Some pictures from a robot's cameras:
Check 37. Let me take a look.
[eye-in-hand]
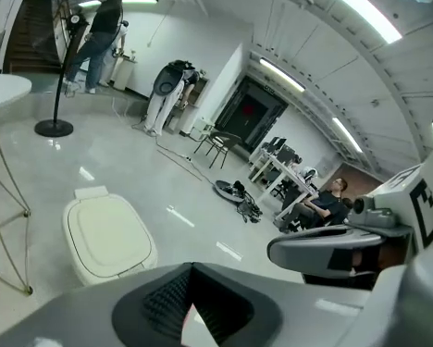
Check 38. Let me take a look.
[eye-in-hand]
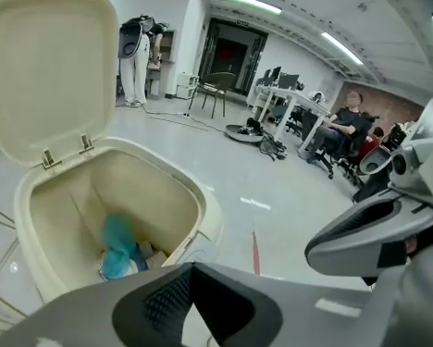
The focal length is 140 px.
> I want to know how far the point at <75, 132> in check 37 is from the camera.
1025 mm
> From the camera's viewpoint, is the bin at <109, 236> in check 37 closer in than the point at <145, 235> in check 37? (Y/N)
Y
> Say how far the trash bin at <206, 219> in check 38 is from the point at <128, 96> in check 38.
2194 mm
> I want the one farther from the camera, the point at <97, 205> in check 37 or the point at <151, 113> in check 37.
the point at <151, 113> in check 37
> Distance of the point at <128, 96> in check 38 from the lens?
1604 mm
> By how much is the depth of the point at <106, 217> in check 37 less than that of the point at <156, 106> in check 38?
1606 mm
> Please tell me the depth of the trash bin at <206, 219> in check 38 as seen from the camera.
135 mm
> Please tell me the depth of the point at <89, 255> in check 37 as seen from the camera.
195 mm
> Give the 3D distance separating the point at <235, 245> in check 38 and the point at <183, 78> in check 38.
3165 mm
